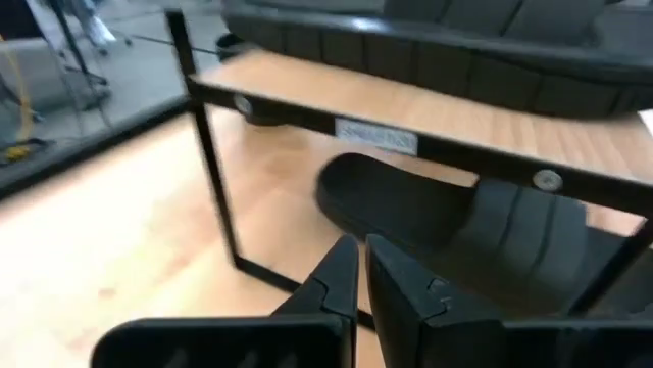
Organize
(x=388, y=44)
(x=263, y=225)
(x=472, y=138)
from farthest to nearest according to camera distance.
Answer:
(x=263, y=225) > (x=388, y=44) > (x=472, y=138)

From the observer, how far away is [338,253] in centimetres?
8.8

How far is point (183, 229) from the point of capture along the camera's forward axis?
0.929 feet

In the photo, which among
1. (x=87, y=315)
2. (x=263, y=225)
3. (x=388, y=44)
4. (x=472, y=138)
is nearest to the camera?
(x=472, y=138)

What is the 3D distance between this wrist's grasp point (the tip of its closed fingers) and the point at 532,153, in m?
0.070

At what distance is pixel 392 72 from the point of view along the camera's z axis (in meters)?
0.158

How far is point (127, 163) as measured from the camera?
35.4 centimetres

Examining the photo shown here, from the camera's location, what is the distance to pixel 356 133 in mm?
139

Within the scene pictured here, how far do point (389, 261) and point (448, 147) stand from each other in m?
0.062

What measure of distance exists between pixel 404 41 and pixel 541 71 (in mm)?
56

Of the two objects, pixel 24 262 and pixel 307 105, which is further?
pixel 24 262

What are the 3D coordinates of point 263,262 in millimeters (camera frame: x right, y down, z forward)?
(-52, 59, 260)

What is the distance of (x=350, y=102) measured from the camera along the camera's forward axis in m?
0.145

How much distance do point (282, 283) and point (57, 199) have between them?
0.780ft

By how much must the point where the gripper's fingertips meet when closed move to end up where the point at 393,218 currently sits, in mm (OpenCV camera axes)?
(38, 4, 139)

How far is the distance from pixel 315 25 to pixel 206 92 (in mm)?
64

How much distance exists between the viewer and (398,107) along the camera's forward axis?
0.142 meters

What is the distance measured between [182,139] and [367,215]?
26.1 cm

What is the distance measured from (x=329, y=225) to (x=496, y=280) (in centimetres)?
13.8

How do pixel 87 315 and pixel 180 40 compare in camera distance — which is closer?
pixel 180 40

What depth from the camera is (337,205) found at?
0.856 feet

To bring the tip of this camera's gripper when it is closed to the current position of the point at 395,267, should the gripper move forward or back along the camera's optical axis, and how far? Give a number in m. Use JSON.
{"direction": "back", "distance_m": 0.030}

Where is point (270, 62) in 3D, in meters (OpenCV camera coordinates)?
(-0.032, -0.067, 0.179)

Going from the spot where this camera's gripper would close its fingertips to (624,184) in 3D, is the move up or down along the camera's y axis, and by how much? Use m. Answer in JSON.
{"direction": "up", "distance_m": 0.020}

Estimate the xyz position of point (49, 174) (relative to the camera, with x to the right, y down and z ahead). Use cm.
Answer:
(-28.4, -1.3, 33.2)

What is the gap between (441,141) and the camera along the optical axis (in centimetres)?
12.6

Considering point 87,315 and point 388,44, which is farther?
point 87,315
